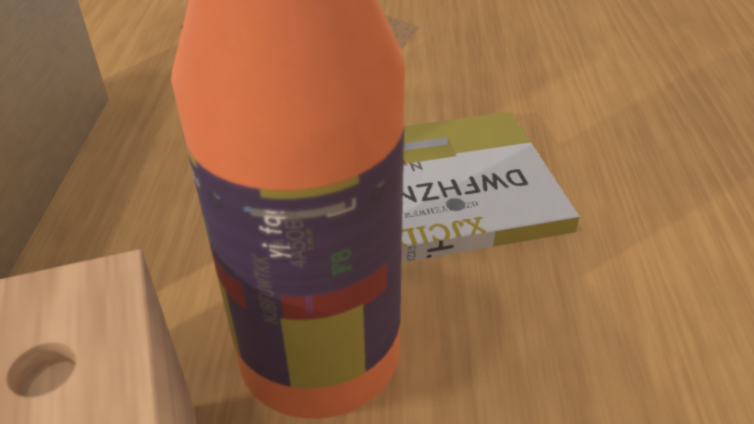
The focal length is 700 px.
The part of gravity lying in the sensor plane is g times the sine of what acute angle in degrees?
Around 48 degrees.
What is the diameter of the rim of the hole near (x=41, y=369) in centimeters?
Around 1.2 centimeters.
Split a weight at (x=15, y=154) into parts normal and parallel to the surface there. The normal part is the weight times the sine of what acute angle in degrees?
Around 0 degrees.
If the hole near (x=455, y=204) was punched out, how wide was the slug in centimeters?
Around 0.7 centimeters.
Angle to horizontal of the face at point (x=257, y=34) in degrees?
Around 68 degrees.
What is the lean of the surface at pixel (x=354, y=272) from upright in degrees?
Around 0 degrees.
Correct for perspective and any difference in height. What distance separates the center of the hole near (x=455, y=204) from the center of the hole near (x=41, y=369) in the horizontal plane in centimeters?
Around 14.1 centimeters.
